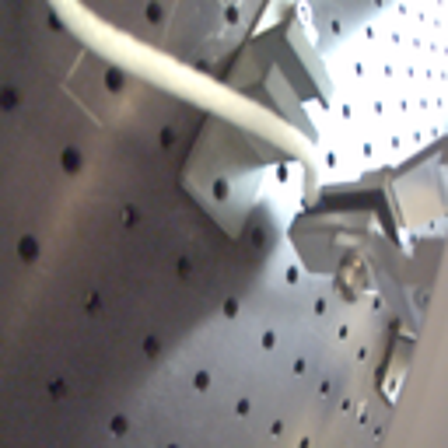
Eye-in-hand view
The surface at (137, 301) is 0.000 m above the table.
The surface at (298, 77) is 0.020 m above the table.
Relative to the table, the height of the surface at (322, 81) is 0.027 m.
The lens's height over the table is 0.111 m.
